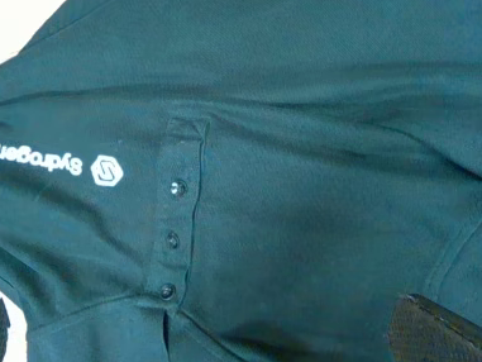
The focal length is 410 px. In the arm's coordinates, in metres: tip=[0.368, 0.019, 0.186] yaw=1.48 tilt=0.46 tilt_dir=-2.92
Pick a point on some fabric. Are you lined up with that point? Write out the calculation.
Fabric: at (256, 153)
Where the gripper would land: (240, 217)
Gap right in the image: about 0.011 m
Gap up in the image: about 0.043 m
Image right, in the arm's axes = (cos(yaw), sin(yaw)) = (cos(1.48), sin(1.48)) = (0.091, 0.996)
Image up, in the arm's axes = (-sin(yaw), cos(yaw)) = (-0.996, 0.091)
Move = gap right * image right + gap up * image up = 0.011 * (0.091, 0.996) + 0.043 * (-0.996, 0.091) = (-0.042, 0.015) m
Target = tip + move = (0.368, 0.019) + (-0.042, 0.015) = (0.326, 0.034) m
Distance to move = sqrt((-0.042)^2 + 0.015^2) = 0.045 m
Lined up (within 0.02 m)? 0.045 >= 0.02, so no
